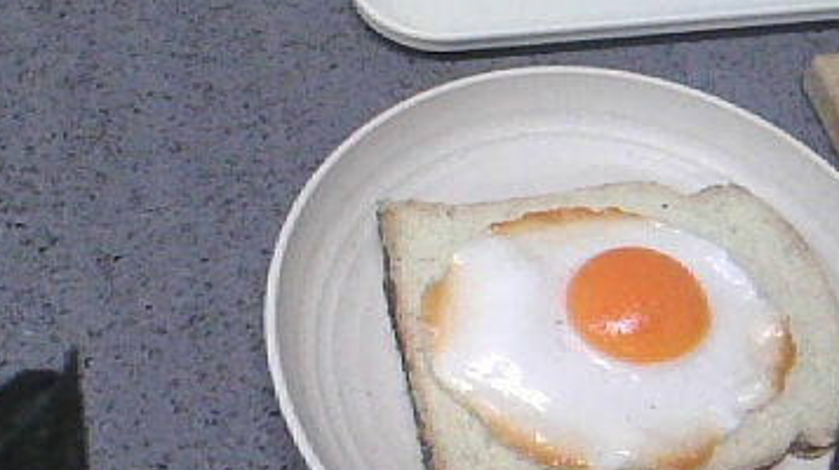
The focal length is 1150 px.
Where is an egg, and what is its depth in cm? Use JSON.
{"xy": [607, 339], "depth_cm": 32.4}
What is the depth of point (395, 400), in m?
0.33
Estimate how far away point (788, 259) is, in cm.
35.8
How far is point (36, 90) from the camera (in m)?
0.40
